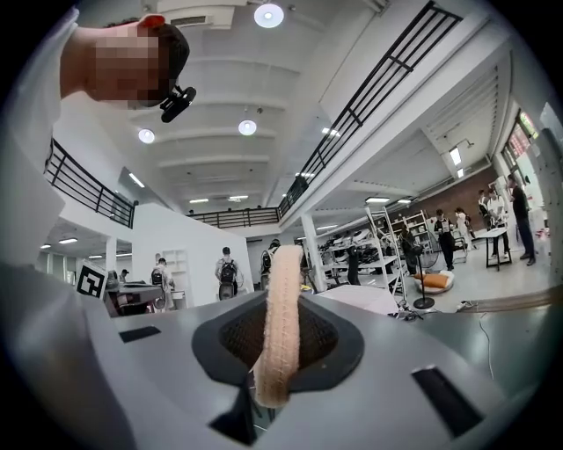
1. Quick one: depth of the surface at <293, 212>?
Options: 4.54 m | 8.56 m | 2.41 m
4.54 m
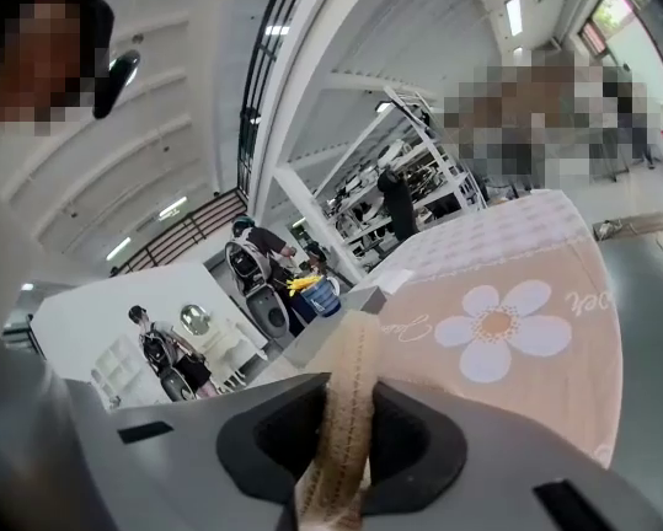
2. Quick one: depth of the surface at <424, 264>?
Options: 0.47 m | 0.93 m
0.47 m
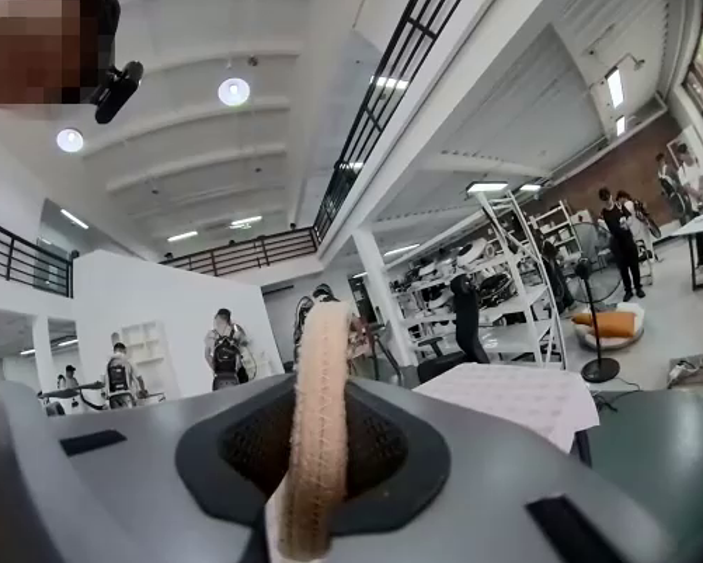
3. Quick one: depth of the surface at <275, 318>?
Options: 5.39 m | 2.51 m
5.39 m
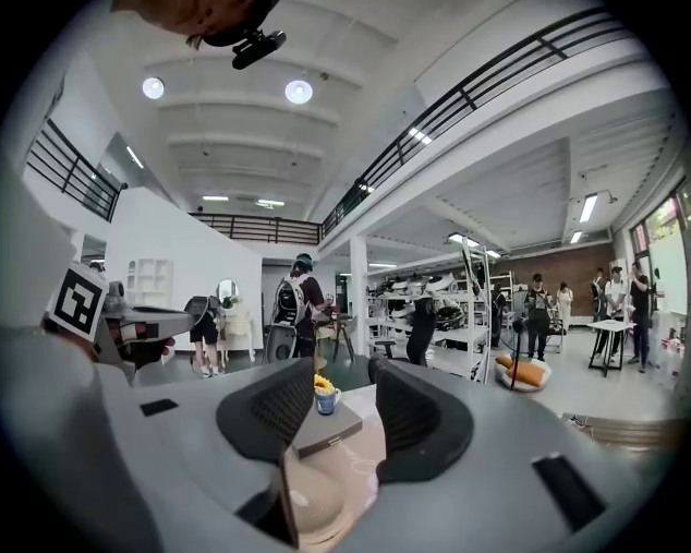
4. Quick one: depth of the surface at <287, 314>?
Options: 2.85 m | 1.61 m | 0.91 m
1.61 m
